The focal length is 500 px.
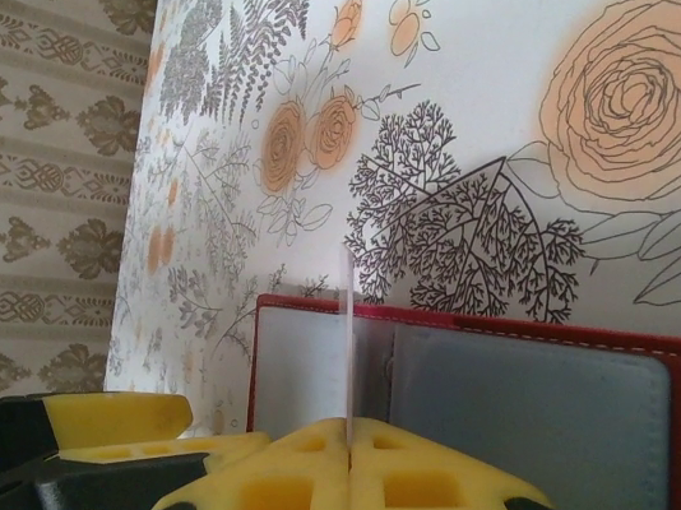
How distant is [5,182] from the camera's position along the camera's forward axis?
0.512m

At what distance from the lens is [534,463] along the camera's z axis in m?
0.088

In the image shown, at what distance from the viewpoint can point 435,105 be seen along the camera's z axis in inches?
5.18

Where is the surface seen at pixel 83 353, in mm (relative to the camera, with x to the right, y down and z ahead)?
(-290, 112, 560)

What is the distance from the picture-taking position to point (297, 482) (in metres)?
0.071

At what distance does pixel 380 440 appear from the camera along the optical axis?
0.082m

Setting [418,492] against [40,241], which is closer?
[418,492]

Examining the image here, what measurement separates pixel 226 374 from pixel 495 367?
162 millimetres

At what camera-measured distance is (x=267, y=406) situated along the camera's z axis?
176mm

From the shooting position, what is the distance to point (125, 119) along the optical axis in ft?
1.877

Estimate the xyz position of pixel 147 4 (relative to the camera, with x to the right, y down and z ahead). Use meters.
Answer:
(-0.227, -0.294, 0.580)

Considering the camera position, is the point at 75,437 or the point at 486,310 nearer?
the point at 486,310

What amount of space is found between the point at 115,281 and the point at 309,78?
0.464 metres

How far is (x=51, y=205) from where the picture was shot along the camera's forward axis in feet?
1.759

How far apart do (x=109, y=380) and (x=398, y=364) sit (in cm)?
44.3

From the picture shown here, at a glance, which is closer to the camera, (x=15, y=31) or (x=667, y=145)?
(x=667, y=145)

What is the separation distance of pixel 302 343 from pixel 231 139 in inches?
5.82

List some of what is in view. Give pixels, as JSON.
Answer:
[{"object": "credit card", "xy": [350, 337]}]
